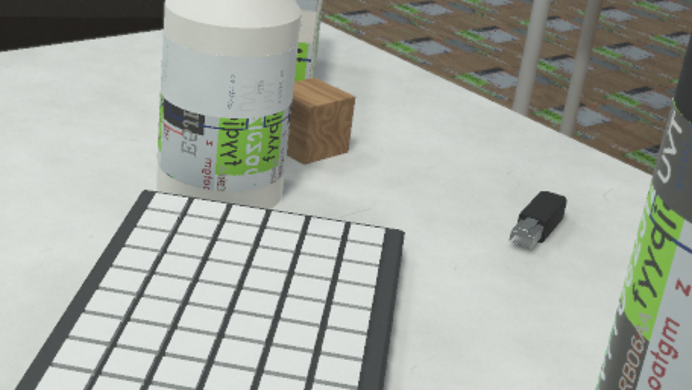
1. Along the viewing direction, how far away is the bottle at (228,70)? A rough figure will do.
About 53cm
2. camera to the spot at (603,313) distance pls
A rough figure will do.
About 52cm
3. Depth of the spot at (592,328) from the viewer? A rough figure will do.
About 51cm
